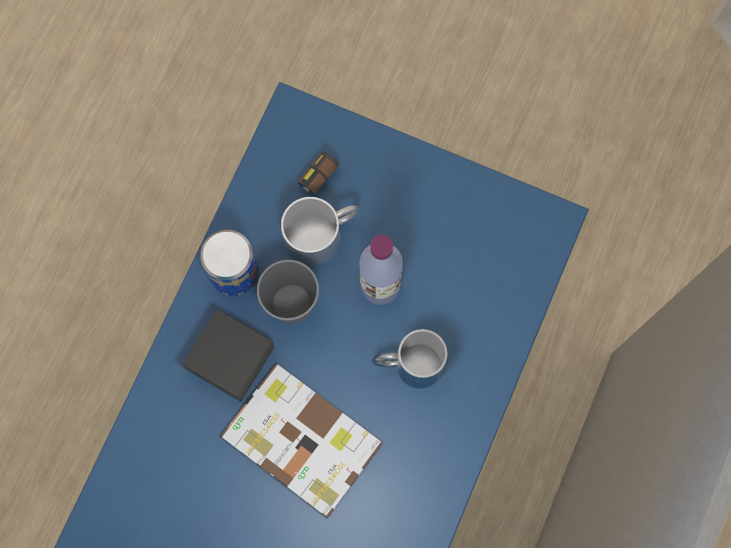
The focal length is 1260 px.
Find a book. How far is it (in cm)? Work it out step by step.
Location: (301, 440)
Opposite edges: (248, 400), (355, 480)
Size in pixels = √((355 − 248)² + (480 − 400)²) = 134 px
Actual size ≈ 19.1 cm
Depth = focal length × actual size / size in pixels = 1260 × 19.1 / 134 = 179.6 cm
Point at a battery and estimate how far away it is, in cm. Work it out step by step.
Location: (318, 173)
Opposite edges: (305, 190), (332, 156)
Size in pixels = √((332 − 305)² + (190 − 156)²) = 43 px
Actual size ≈ 6.6 cm
Depth = focal length × actual size / size in pixels = 1260 × 6.6 / 43 = 193.4 cm
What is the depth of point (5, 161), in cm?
283.3
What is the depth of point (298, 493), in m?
1.79
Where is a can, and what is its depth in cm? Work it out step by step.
Location: (230, 262)
Opposite edges: (205, 272), (253, 253)
Size in pixels = √((253 − 205)² + (272 − 253)²) = 52 px
Actual size ≈ 7.2 cm
Depth = focal length × actual size / size in pixels = 1260 × 7.2 / 52 = 174.5 cm
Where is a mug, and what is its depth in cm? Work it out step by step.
Location: (313, 229)
Opposite edges: (295, 258), (327, 202)
Size in pixels = √((327 − 295)² + (258 − 202)²) = 64 px
Actual size ≈ 9.5 cm
Depth = focal length × actual size / size in pixels = 1260 × 9.5 / 64 = 187.0 cm
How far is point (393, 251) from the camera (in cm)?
172.0
